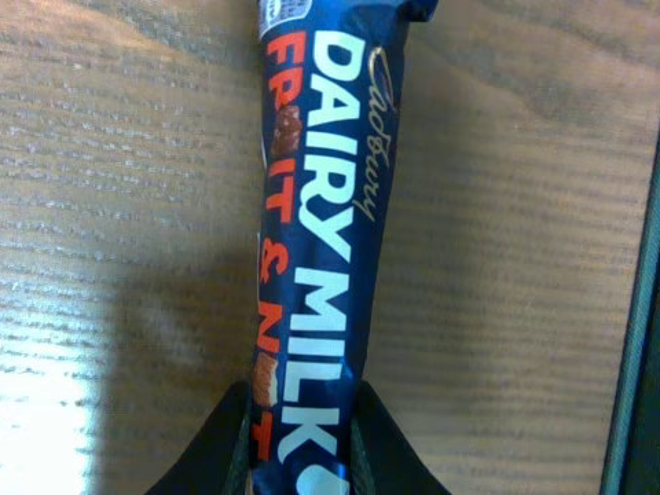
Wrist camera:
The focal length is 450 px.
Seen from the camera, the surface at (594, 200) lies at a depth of 5 in.
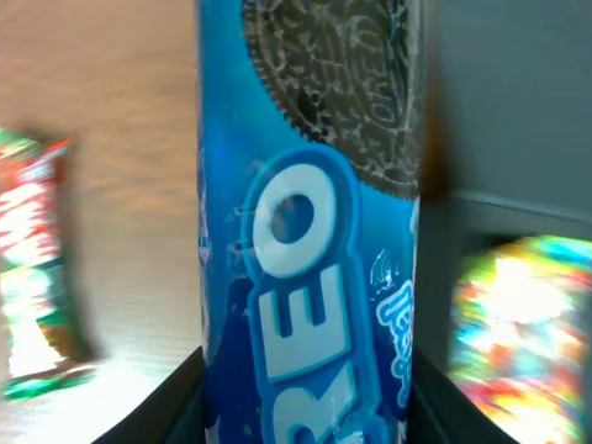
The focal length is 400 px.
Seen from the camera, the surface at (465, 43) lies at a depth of 11 in.
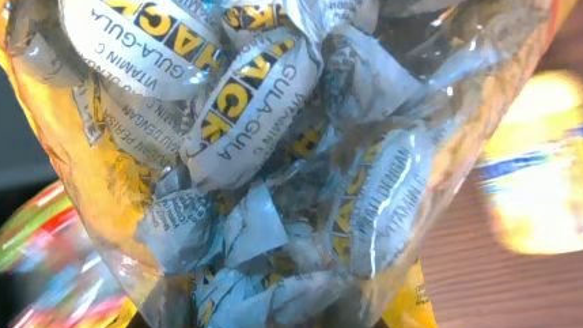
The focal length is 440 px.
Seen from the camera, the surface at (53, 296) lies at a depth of 12 in.
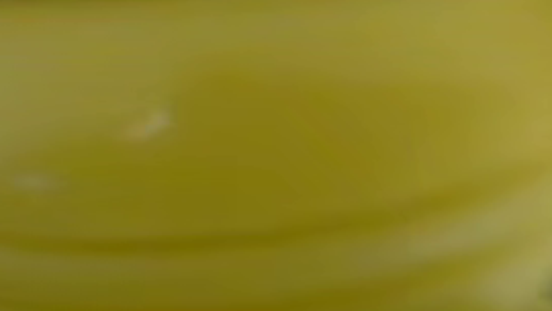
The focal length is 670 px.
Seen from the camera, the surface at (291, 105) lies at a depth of 3 in.
